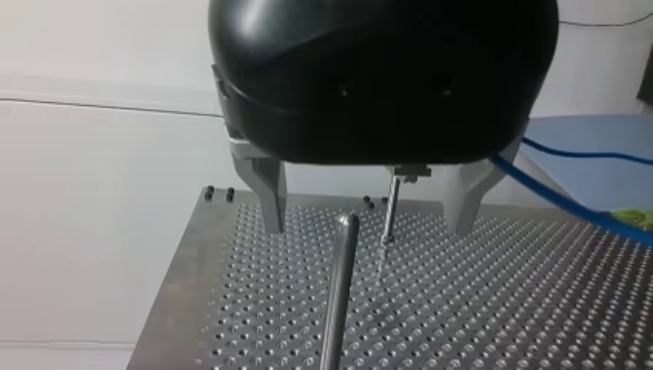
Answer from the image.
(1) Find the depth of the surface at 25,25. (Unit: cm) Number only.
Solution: 101.5
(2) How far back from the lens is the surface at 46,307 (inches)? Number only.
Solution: 49.0
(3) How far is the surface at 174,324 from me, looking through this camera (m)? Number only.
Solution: 0.392
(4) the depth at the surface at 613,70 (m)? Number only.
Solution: 1.402
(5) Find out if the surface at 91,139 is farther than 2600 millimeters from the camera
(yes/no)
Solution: no
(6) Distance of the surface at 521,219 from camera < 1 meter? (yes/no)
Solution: yes
